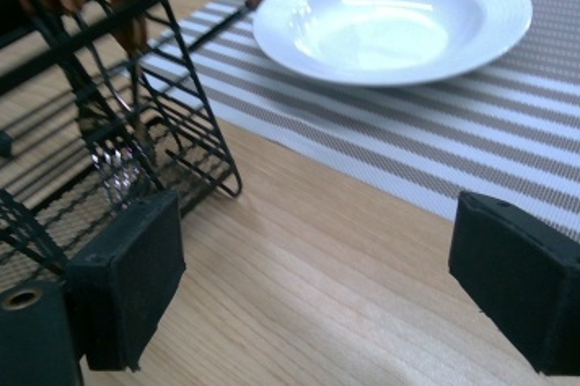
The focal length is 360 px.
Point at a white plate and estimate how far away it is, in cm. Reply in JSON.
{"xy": [365, 39], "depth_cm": 31.0}
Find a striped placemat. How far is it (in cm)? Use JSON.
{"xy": [512, 132], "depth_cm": 22.8}
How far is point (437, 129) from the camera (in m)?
0.240
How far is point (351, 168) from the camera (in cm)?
23.0
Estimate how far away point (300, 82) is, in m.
0.296
